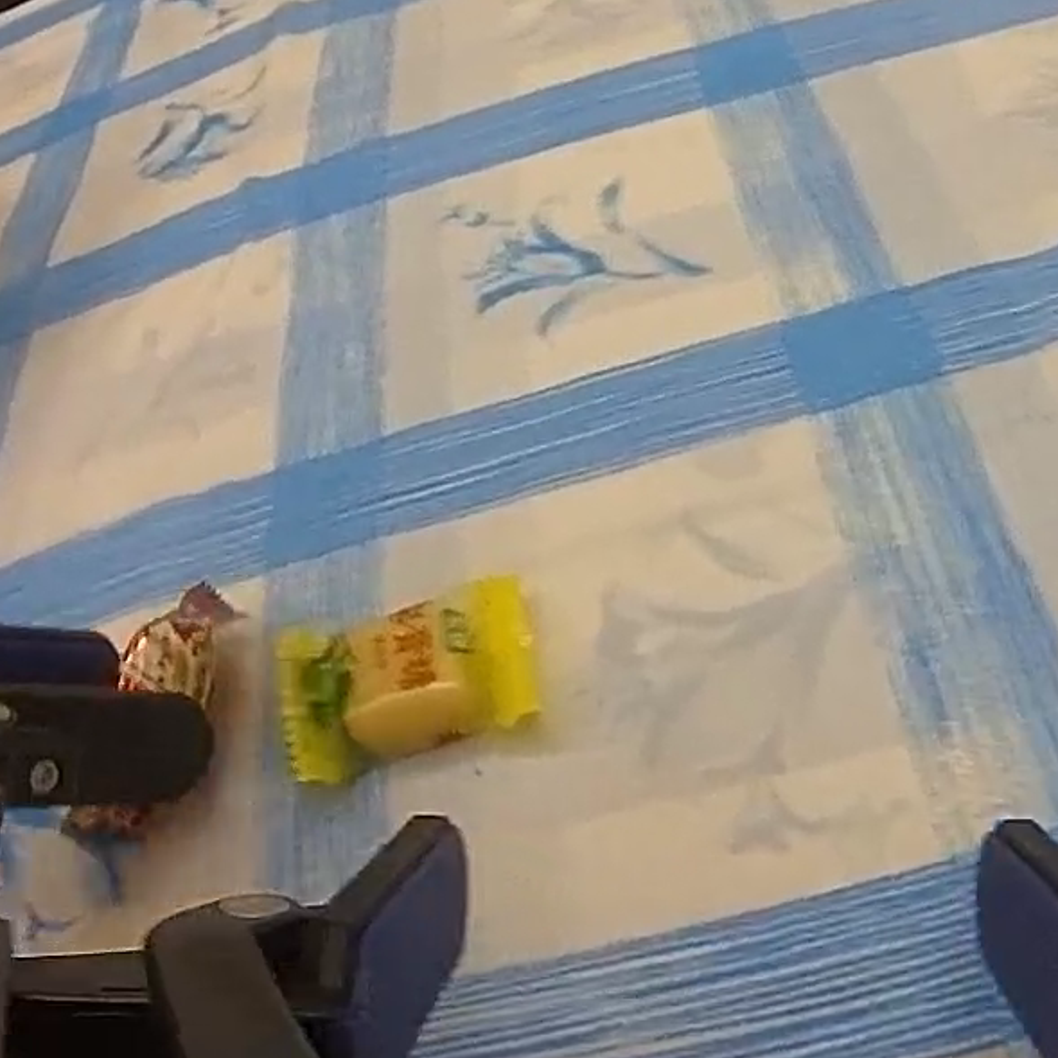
(1) Is the yellow-wrapped candy small enough across to fit a 10 mm opening? (yes/no)
Solution: no
(2) If I'm looking through this camera, how far away is the yellow-wrapped candy? Answer in a sentence.
Solution: I'd say 217 mm.
